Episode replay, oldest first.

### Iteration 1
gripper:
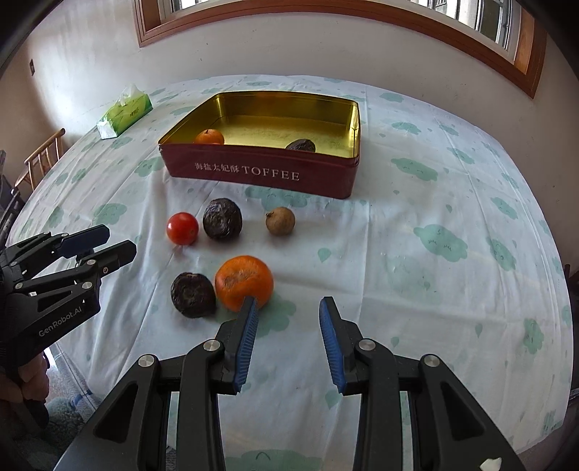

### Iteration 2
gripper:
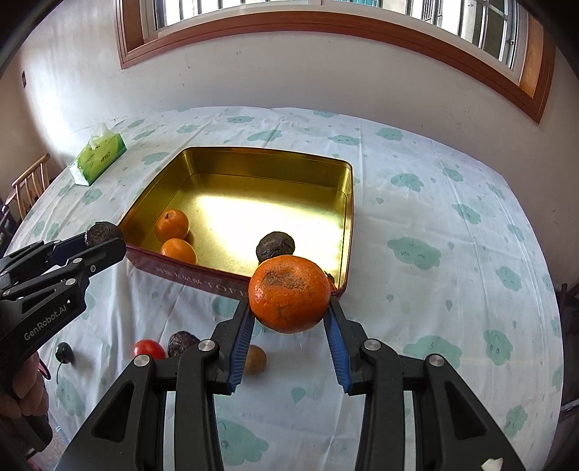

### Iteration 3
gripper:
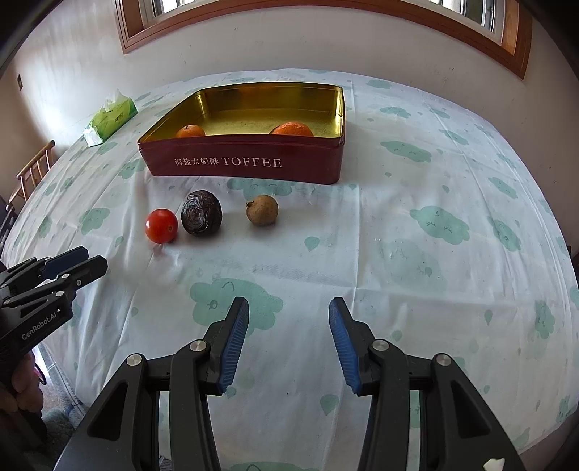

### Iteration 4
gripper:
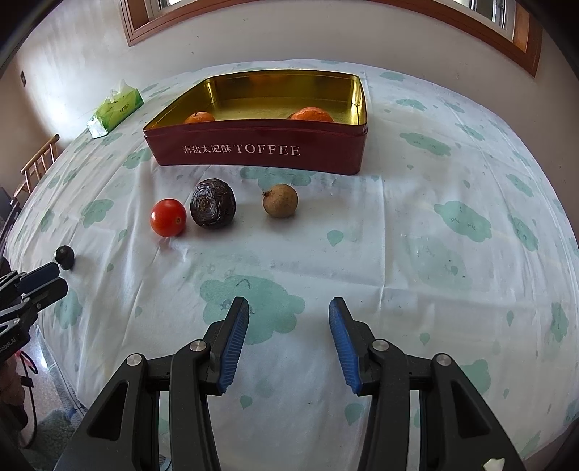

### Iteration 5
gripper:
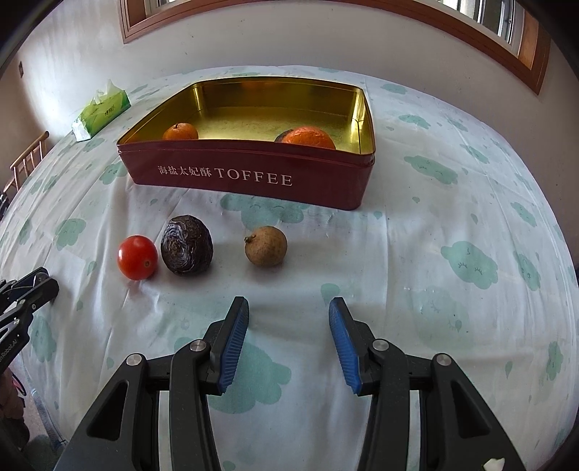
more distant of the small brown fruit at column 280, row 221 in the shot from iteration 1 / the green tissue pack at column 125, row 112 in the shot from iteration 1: green tissue pack
